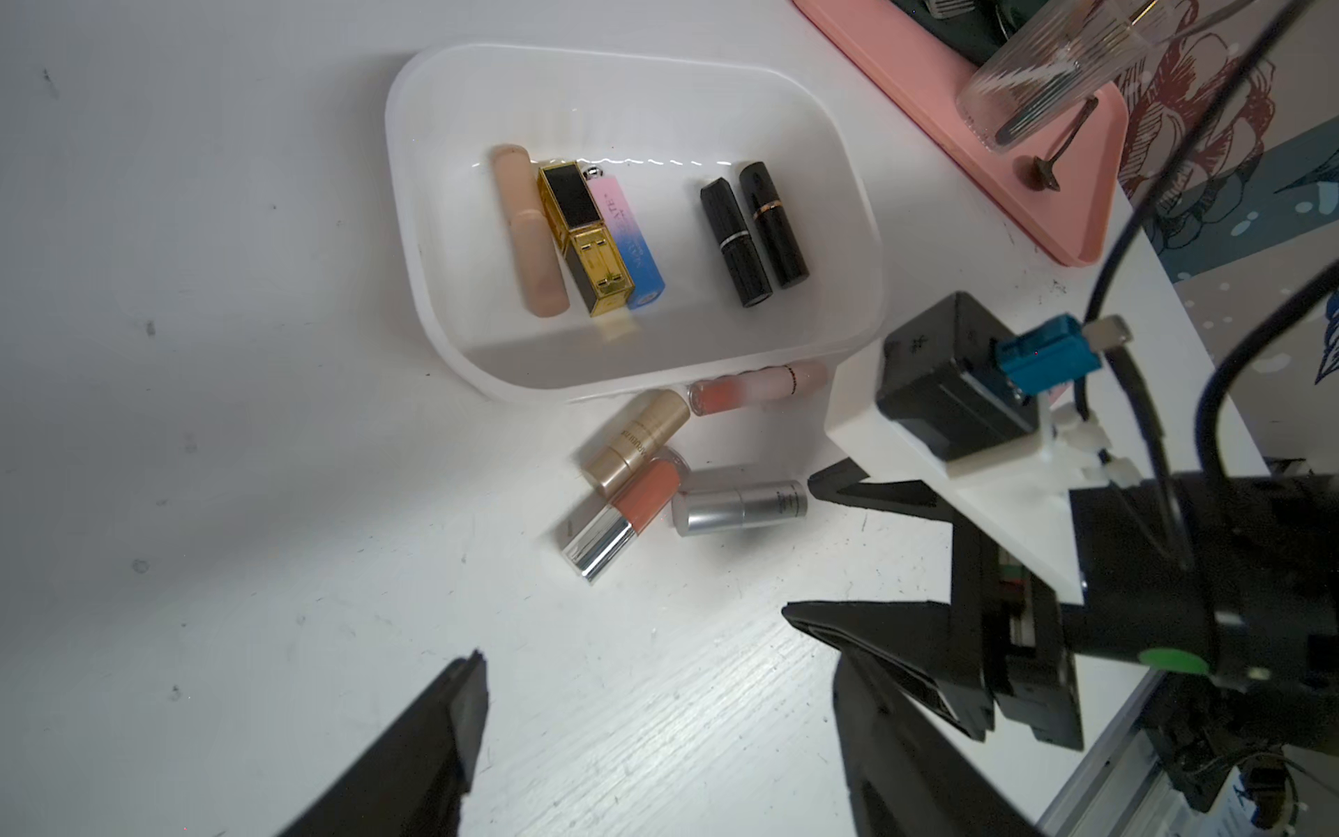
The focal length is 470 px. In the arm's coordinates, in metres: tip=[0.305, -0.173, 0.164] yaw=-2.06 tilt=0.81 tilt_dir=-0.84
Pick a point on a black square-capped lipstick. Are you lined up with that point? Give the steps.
Black square-capped lipstick: at (718, 196)
Spot straight below the gripper: (557, 603)
Error right in the picture ≈ 0.086 m
Error up in the picture ≈ 0.226 m
Picture right, in the arm's axes = (cos(yaw), sin(yaw)) = (cos(-2.06), sin(-2.06)) = (-0.470, -0.883)
Picture up, in the arm's axes = (-sin(yaw), cos(yaw)) = (0.883, -0.470)
Move = error right × picture right + error up × picture up = 0.086 × (-0.470, -0.883) + 0.226 × (0.883, -0.470) = (0.159, -0.182) m
Goal = tip + move = (0.305, -0.173) + (0.159, -0.182) = (0.464, -0.355) m
Distance to move = √(0.159² + (-0.182)²) = 0.242 m
Lined up (within 0.02 m)? 0.242 ≥ 0.02, so no
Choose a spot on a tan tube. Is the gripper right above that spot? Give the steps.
Tan tube: at (532, 242)
Spot straight below the gripper: (557, 603)
Error right in the picture ≈ -0.025 m
Error up in the picture ≈ 0.170 m
Picture right, in the arm's axes = (cos(yaw), sin(yaw)) = (cos(-2.06), sin(-2.06)) = (-0.470, -0.883)
Picture up, in the arm's axes = (-sin(yaw), cos(yaw)) = (0.883, -0.470)
Move = error right × picture right + error up × picture up = -0.025 × (-0.470, -0.883) + 0.170 × (0.883, -0.470) = (0.162, -0.058) m
Goal = tip + move = (0.305, -0.173) + (0.162, -0.058) = (0.467, -0.231) m
Distance to move = √(0.162² + (-0.058)²) = 0.172 m
Lined up (within 0.02 m)? 0.172 ≥ 0.02, so no
